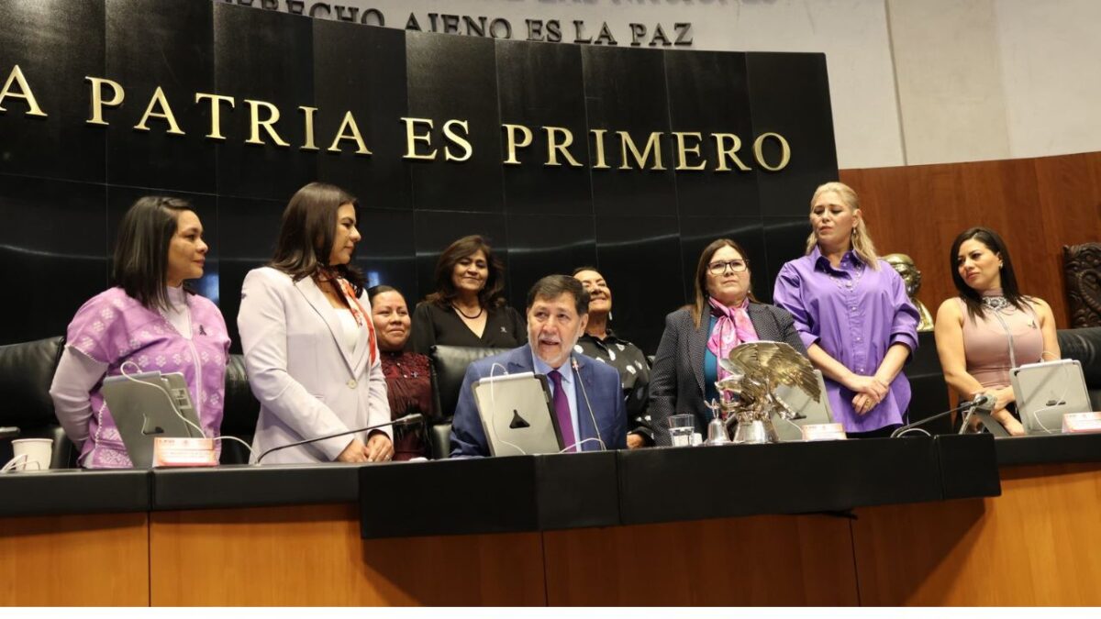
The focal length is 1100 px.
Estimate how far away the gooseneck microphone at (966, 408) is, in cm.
290.2
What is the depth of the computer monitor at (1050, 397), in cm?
305.9
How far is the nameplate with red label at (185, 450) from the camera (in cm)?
214.8
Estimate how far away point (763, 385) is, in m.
2.514
